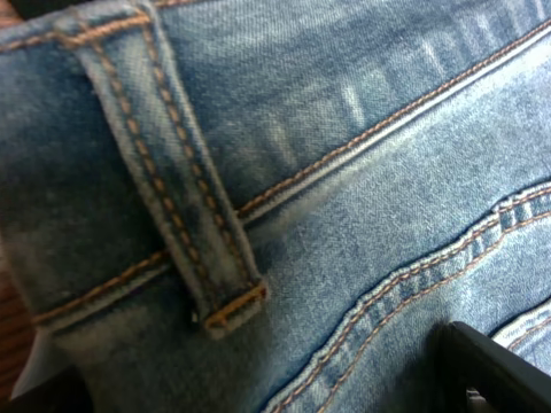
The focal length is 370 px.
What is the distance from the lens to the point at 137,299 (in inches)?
2.27

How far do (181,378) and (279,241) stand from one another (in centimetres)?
2.7

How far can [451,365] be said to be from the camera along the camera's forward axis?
0.085 metres

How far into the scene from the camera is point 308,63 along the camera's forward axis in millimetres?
70

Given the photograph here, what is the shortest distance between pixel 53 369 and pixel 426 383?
0.077m

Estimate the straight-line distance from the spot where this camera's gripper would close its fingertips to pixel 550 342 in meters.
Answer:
0.082

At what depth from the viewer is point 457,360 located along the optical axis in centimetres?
8.2

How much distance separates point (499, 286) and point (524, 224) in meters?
0.018

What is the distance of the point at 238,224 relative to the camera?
2.47 inches

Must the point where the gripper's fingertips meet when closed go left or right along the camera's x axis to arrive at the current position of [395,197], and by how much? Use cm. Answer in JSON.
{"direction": "right", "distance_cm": 2.0}

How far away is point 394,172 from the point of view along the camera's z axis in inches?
3.13

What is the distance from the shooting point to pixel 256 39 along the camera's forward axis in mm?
65

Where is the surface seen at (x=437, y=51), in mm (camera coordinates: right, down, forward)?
(38, -37, 84)

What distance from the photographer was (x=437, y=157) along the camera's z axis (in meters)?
0.085

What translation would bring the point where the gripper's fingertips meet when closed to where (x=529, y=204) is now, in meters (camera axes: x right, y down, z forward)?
(0.063, -0.035, 0.002)

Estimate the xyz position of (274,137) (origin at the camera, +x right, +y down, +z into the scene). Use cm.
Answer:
(0.0, -1.2, 6.6)

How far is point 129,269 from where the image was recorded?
5.7 cm

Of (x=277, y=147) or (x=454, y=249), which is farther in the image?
(x=454, y=249)

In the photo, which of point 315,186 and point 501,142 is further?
point 501,142

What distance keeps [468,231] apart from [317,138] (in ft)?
0.158

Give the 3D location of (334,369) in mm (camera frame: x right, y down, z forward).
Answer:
(12, 33, 73)

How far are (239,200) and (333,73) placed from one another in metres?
0.032

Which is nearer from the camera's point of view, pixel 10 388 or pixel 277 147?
pixel 277 147
